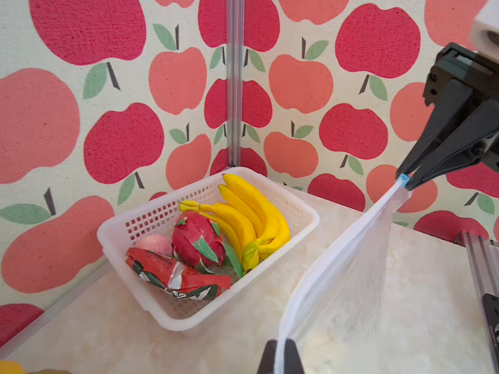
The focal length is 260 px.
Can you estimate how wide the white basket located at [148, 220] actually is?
14.0 in

